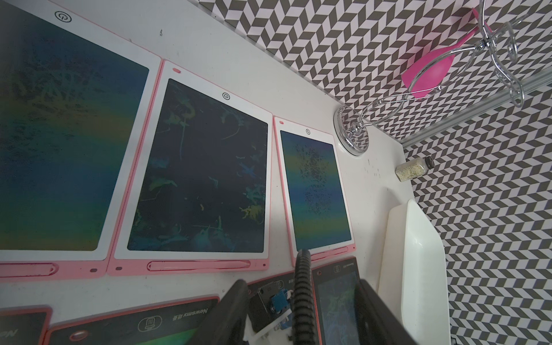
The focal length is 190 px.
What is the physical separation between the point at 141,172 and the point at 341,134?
46.7 centimetres

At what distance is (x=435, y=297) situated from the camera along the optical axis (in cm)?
55.4

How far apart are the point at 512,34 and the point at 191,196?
75.2cm

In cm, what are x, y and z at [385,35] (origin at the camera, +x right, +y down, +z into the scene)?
(23.8, -34.0, 47.5)

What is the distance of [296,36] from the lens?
1.503 ft

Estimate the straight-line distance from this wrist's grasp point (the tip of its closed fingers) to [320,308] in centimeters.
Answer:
31.0

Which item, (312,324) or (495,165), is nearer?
(312,324)

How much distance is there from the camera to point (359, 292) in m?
0.09

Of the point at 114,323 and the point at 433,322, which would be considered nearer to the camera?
the point at 114,323

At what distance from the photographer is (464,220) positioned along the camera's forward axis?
70.2cm

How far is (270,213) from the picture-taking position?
34.5cm

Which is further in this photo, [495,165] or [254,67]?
[495,165]

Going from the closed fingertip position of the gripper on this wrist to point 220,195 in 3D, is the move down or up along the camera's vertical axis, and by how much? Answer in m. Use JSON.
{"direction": "up", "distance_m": 0.032}

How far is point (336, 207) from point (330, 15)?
0.40 metres

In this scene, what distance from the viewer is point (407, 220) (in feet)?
1.70

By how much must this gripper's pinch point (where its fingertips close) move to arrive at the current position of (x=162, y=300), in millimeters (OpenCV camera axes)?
(-147, 78, 128)

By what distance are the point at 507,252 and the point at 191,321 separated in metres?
0.89

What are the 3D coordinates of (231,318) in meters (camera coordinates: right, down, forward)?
(-0.020, 0.045, 0.068)

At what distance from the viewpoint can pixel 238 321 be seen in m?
0.08

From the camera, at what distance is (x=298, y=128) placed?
1.488 feet

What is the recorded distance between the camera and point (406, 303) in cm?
52.4

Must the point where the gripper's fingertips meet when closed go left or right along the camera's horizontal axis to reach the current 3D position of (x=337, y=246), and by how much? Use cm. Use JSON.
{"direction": "right", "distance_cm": 10.6}

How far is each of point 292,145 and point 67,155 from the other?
1.097ft

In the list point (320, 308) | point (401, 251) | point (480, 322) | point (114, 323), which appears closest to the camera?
point (114, 323)

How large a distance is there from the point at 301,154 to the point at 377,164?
1.150ft

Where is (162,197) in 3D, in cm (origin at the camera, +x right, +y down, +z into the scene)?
(-16.4, 1.9, 25.0)

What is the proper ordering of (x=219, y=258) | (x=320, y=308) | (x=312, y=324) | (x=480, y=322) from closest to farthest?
(x=312, y=324) < (x=219, y=258) < (x=320, y=308) < (x=480, y=322)
